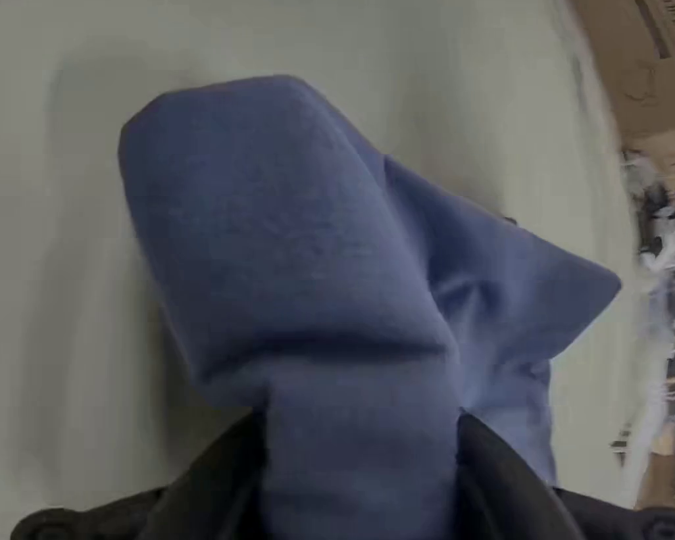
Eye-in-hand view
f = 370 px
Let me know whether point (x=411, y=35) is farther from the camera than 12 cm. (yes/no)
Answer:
yes
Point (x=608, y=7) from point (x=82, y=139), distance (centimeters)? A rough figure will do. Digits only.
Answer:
122
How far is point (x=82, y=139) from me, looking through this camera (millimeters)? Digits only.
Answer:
75
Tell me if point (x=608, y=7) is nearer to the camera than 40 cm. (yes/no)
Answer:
no
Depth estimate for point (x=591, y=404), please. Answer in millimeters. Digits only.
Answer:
348
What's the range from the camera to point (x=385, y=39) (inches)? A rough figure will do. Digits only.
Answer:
6
